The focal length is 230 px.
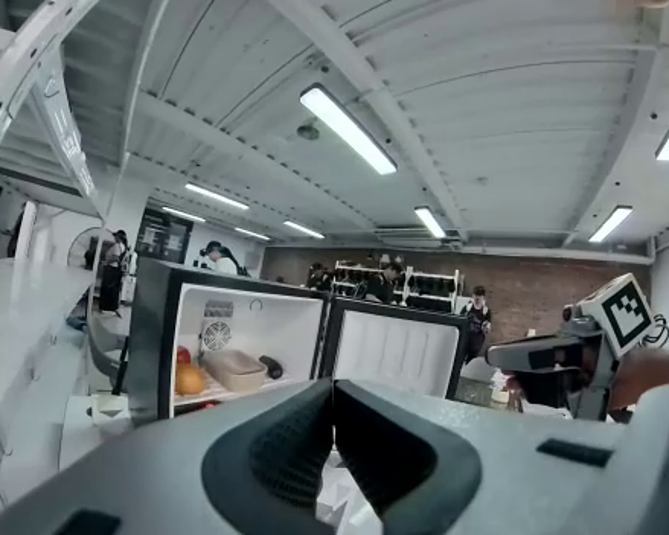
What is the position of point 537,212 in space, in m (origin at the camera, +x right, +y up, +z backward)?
(3.096, 0.838, -2.826)

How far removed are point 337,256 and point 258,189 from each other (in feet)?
7.34

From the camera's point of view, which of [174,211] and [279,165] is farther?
[174,211]

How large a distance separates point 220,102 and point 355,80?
5.044 ft

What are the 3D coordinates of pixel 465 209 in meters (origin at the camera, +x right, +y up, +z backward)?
(2.157, 0.953, -3.456)

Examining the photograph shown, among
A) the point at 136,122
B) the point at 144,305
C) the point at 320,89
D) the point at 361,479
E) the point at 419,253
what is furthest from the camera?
the point at 419,253

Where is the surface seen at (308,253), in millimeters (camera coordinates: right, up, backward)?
(-604, 323, -5327)

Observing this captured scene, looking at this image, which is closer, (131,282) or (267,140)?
(267,140)

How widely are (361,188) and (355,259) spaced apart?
1964 mm

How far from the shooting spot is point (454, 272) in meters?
4.50

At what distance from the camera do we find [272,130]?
2.40 m

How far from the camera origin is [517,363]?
0.21 metres

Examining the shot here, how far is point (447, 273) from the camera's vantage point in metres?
4.57

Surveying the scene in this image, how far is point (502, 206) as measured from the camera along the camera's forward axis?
3009 mm

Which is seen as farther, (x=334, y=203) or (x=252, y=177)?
(x=334, y=203)

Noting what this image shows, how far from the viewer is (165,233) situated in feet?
14.06

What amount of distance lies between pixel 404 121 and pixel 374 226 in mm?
3185

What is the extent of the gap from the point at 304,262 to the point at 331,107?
4.01 m

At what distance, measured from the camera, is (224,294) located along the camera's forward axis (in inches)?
24.07

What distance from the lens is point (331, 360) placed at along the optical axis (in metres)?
0.59

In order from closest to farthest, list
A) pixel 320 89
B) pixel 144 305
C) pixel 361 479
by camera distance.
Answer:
pixel 361 479 → pixel 144 305 → pixel 320 89

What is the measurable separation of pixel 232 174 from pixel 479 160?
375.3 cm

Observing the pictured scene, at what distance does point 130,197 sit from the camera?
3704 mm
